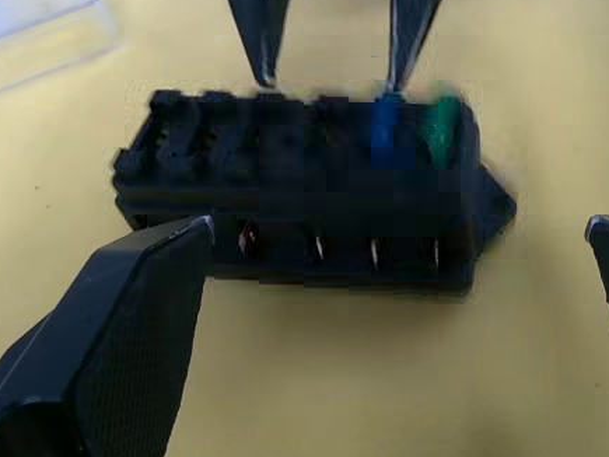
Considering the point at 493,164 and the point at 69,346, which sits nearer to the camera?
the point at 69,346

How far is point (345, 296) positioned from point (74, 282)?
0.261ft

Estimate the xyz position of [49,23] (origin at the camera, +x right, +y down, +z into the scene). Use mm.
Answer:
(-114, -92, 247)

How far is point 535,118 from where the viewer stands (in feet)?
0.52

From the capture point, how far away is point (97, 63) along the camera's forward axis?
22.4cm

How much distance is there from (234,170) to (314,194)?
0.02 meters

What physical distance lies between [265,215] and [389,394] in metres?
0.05

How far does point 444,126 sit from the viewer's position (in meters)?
0.13

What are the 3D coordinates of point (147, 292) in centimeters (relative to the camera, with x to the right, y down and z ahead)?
(-2.1, 0.8, 7.5)

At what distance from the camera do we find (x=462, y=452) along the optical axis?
113mm

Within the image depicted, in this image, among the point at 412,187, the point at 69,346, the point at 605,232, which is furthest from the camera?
the point at 412,187

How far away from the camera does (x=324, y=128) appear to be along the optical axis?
13.8 cm

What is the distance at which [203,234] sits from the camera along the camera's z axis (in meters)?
0.10

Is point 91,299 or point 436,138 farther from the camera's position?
point 436,138

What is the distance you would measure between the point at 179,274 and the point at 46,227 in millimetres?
110

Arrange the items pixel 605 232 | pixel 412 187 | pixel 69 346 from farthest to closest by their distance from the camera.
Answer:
pixel 412 187, pixel 605 232, pixel 69 346

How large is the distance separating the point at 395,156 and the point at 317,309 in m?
0.04

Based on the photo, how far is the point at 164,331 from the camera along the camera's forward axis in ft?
0.26

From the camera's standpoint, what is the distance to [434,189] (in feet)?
0.40

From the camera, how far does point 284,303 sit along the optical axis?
0.471ft

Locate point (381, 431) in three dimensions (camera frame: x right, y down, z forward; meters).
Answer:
(0.016, 0.043, 0.119)

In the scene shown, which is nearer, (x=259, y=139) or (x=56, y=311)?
(x=56, y=311)

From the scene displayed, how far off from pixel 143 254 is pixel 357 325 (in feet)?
0.23
